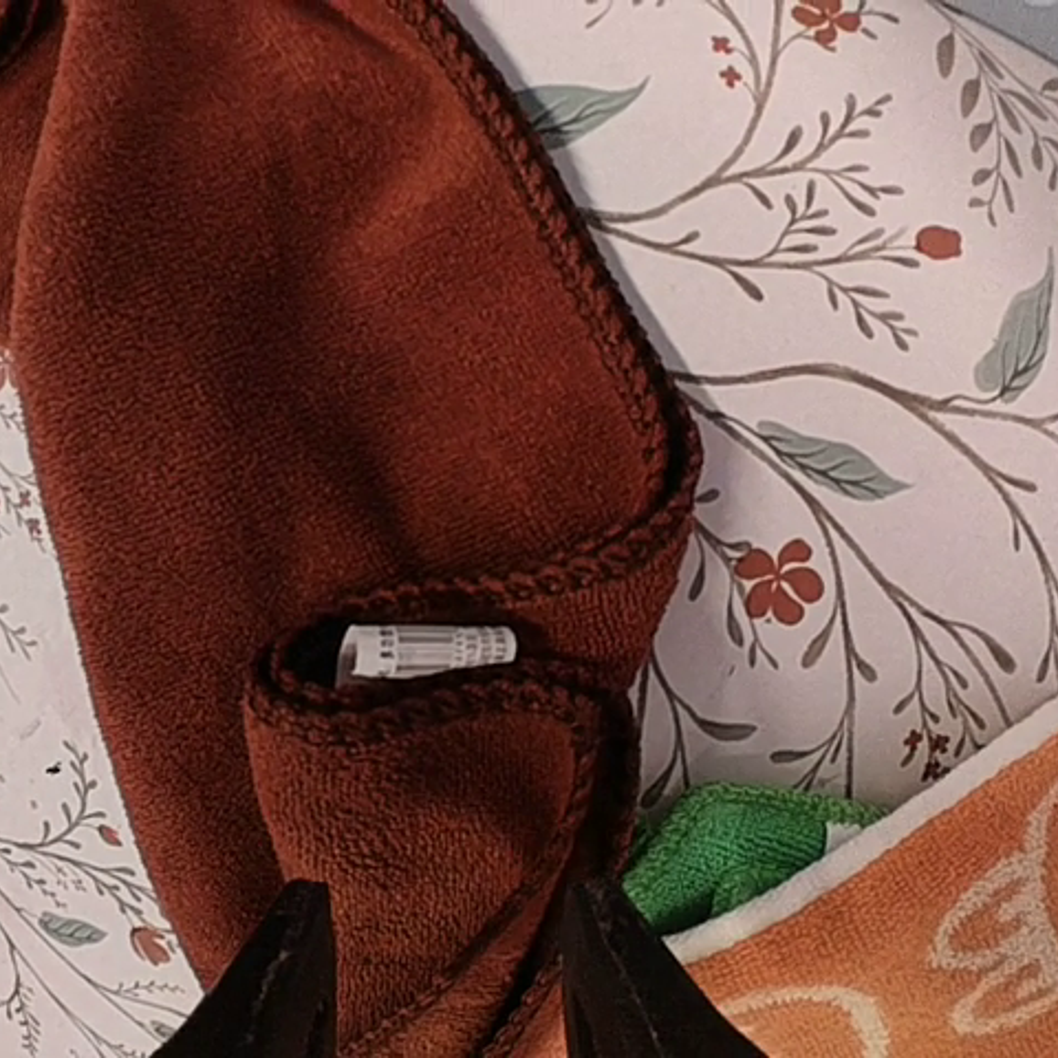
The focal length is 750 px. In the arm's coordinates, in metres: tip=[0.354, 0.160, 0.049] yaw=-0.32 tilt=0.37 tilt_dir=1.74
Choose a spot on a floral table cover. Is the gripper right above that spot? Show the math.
Floral table cover: pixel (862, 210)
Where the gripper would land: (463, 857)
Offset right in the image ≈ 0.069 m
Offset up in the image ≈ 0.103 m
Image right, in the arm's axes = (cos(yaw), sin(yaw)) = (cos(-0.32), sin(-0.32)) = (0.949, -0.315)
Image up, in the arm's axes = (-sin(yaw), cos(yaw)) = (0.315, 0.949)
Move = offset right · image right + offset up · image up = 0.069 · (0.949, -0.315) + 0.103 · (0.315, 0.949) = (0.098, 0.076) m
Target = tip + move = (0.354, 0.160) + (0.098, 0.076) = (0.452, 0.236) m
Length of the move = √(0.098² + 0.076²) = 0.124 m
Lined up (within 0.02 m)? 0.124 ≥ 0.02, so no
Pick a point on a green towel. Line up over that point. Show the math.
Green towel: pixel (730, 843)
Where the gripper would land: (463, 857)
Offset right in the image ≈ 0.045 m
Offset up in the image ≈ -0.007 m
Image right, in the arm's axes = (cos(yaw), sin(yaw)) = (cos(-0.32), sin(-0.32)) = (0.949, -0.315)
Image up, in the arm's axes = (-sin(yaw), cos(yaw)) = (0.315, 0.949)
Move = offset right · image right + offset up · image up = 0.045 · (0.949, -0.315) + (-0.007) · (0.315, 0.949) = (0.040, -0.021) m
Target = tip + move = (0.354, 0.160) + (0.040, -0.021) = (0.394, 0.139) m
Length of the move = √(0.040² + (-0.021)²) = 0.045 m
Lined up before the move (within 0.02 m)? 0.045 ≥ 0.02, so no
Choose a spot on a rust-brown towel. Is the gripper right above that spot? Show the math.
Rust-brown towel: pixel (338, 373)
Where the gripper would land: (463, 857)
Offset right in the image ≈ -0.022 m
Offset up in the image ≈ 0.074 m
Image right, in the arm's axes = (cos(yaw), sin(yaw)) = (cos(-0.32), sin(-0.32)) = (0.949, -0.315)
Image up, in the arm's axes = (-sin(yaw), cos(yaw)) = (0.315, 0.949)
Move = offset right · image right + offset up · image up = -0.022 · (0.949, -0.315) + 0.074 · (0.315, 0.949) = (0.002, 0.077) m
Target = tip + move = (0.354, 0.160) + (0.002, 0.077) = (0.356, 0.237) m
Length of the move = √(0.002² + 0.077²) = 0.077 m
Lined up (within 0.02 m)? 0.077 ≥ 0.02, so no
